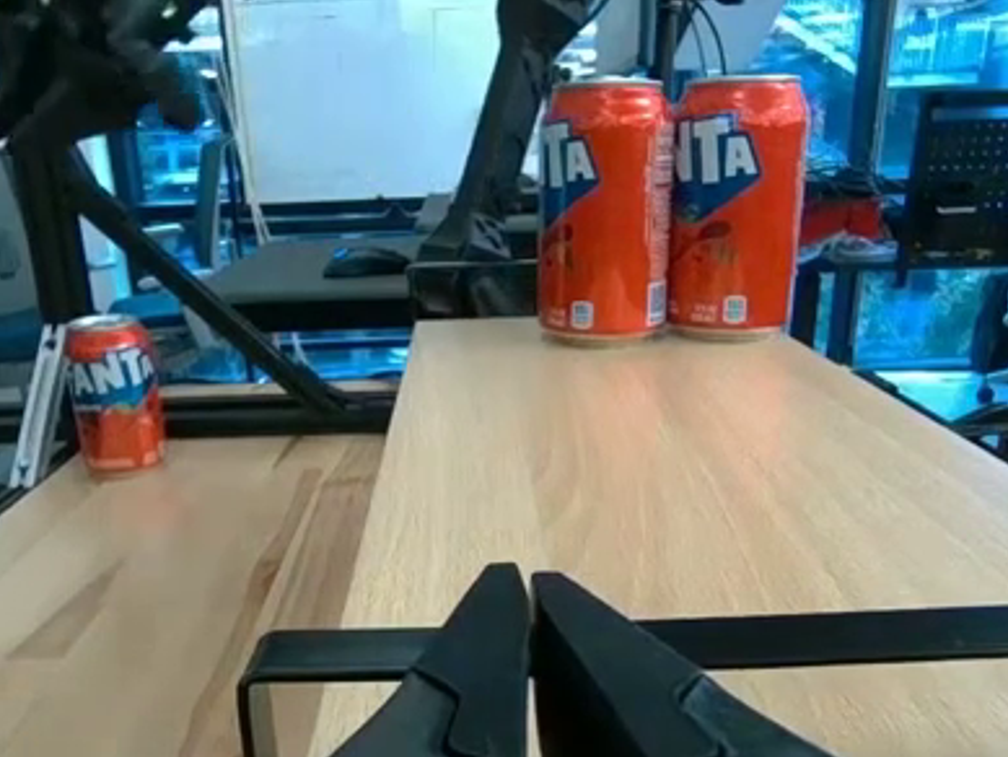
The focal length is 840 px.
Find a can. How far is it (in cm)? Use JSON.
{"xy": [739, 149], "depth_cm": 38.8}
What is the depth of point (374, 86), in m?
3.13
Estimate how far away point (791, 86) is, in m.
0.39
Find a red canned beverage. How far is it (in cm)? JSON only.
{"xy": [112, 377], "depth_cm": 67.1}
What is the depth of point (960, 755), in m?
0.13
